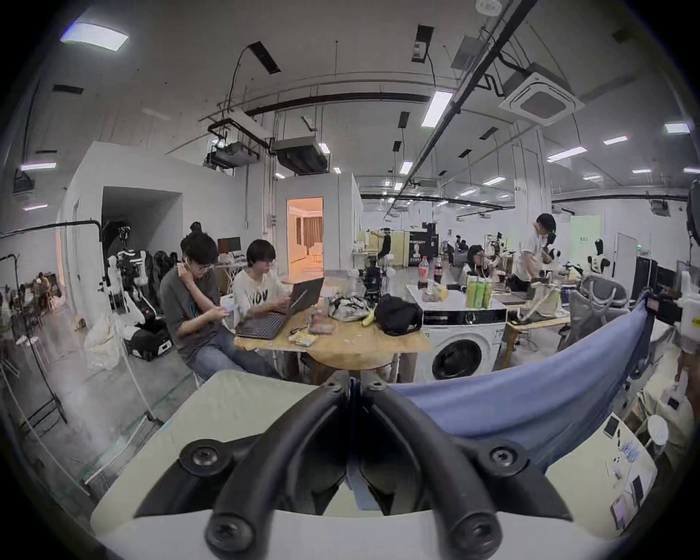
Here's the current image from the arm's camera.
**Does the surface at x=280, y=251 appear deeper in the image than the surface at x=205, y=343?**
Yes.

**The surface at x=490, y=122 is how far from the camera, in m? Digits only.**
4.23

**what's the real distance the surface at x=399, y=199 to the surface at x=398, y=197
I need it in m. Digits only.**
0.19

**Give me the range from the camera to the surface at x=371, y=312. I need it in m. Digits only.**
1.22

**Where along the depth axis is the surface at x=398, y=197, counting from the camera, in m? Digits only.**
7.32

